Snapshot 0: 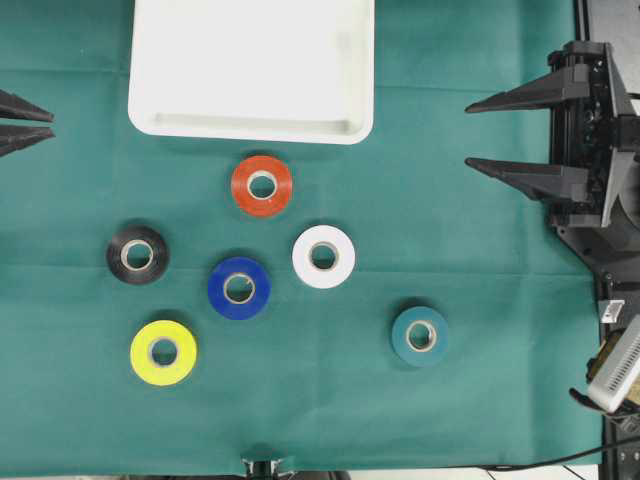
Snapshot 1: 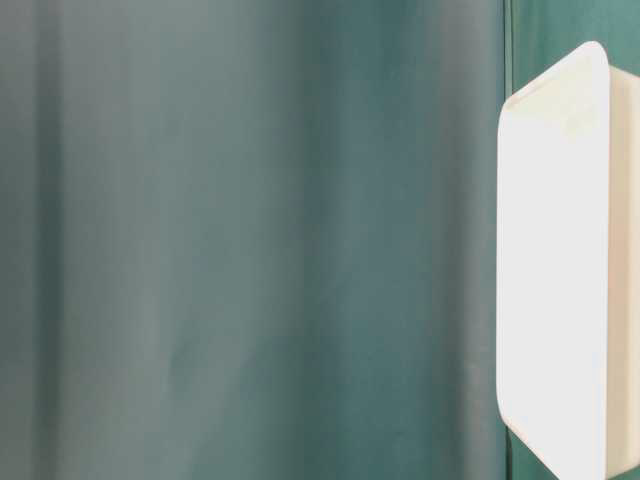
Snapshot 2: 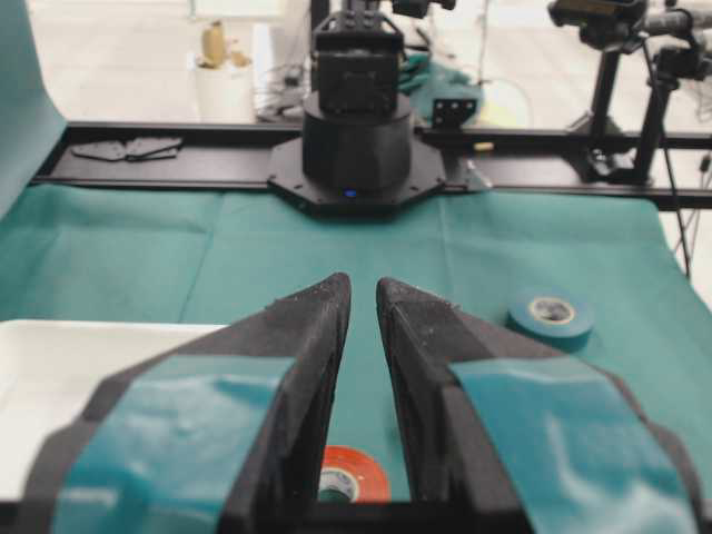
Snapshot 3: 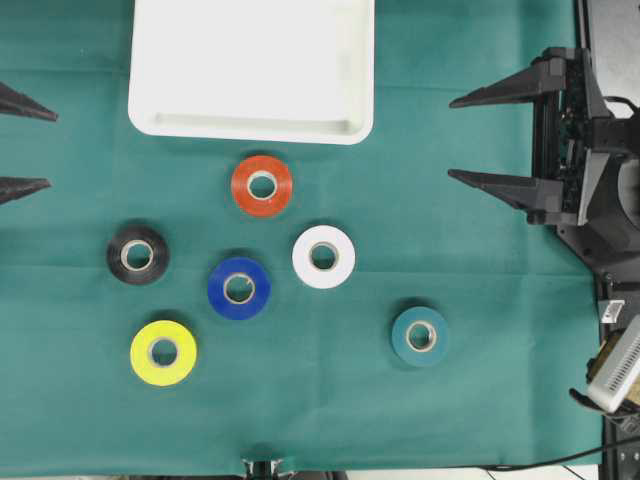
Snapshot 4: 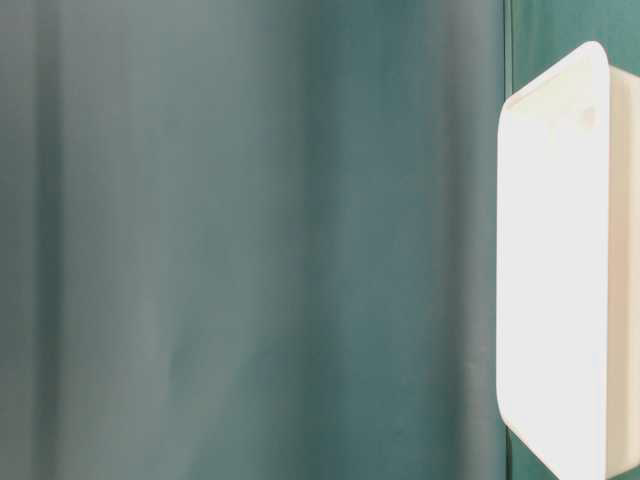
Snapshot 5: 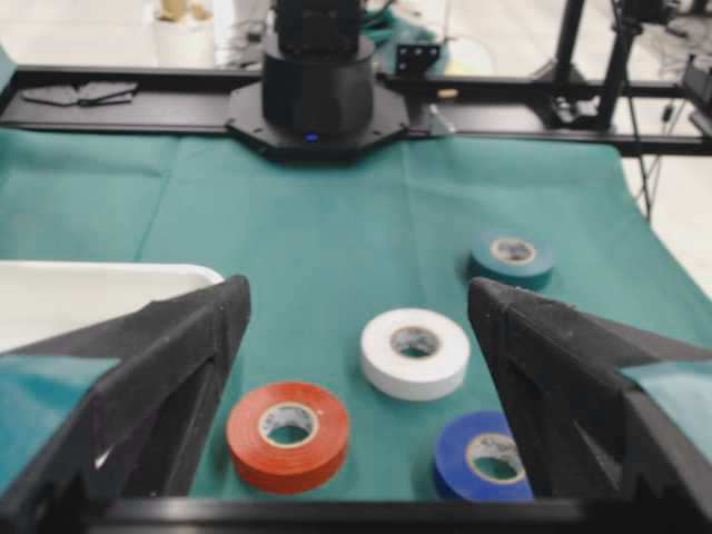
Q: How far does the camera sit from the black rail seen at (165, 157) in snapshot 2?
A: roughly 92.8 cm
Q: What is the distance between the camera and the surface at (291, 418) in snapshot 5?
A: roughly 45.3 cm
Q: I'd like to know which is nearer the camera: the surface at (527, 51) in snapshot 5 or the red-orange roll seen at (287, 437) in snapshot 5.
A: the red-orange roll seen at (287, 437) in snapshot 5
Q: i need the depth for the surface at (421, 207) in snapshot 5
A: roughly 70.2 cm
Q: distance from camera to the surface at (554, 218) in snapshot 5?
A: roughly 69.5 cm
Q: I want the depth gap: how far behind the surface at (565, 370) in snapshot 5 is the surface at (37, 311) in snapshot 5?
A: roughly 41.7 cm
